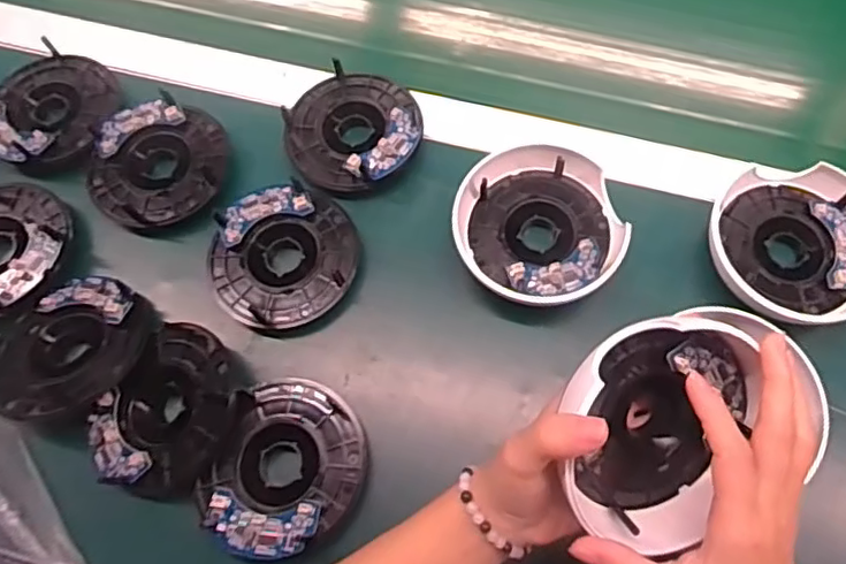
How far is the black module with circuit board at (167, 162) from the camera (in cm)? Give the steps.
Opposite edges: (87, 167), (230, 167)
Physical span: about 10.5 cm
Span in the image = 230 - 87 = 143 px
Focal length: about 670 px
Distance = focal length * physical span / span in the image = 670 * 10.5 / 143 = 49.2 cm
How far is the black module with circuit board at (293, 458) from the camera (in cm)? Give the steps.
Opposite edges: (283, 378), (282, 560)
Physical span: about 11.3 cm
Span in the image = sqrt((283 - 282)^2 + (560 - 378)^2) = 182 px
Distance = focal length * physical span / span in the image = 670 * 11.3 / 182 = 41.6 cm
